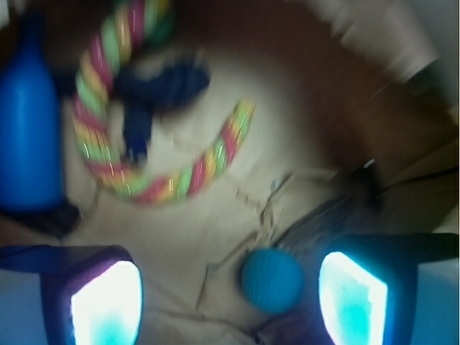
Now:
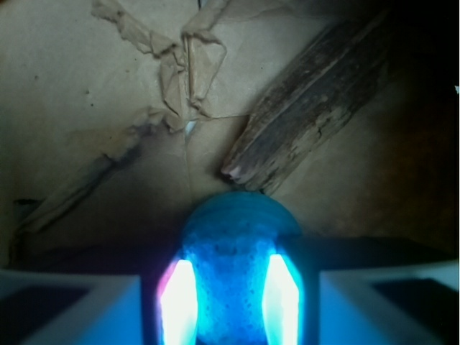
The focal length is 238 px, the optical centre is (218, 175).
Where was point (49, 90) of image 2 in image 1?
[217, 227]
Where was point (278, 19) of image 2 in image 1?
[299, 193]
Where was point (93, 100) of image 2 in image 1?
[233, 230]
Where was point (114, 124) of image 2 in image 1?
[240, 239]
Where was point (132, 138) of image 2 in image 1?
[247, 243]
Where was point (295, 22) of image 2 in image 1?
[305, 194]
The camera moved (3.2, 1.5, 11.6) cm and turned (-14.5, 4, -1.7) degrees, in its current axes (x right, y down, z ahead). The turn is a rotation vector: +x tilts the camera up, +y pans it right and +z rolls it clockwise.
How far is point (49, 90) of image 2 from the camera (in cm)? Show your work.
Same point in image 1: (217, 227)
Lens distortion: too large to triangulate
Depth ~ 6.0 cm
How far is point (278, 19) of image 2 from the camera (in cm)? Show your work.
Same point in image 1: (299, 193)
Lens distortion: too large to triangulate
Depth ~ 6.8 cm
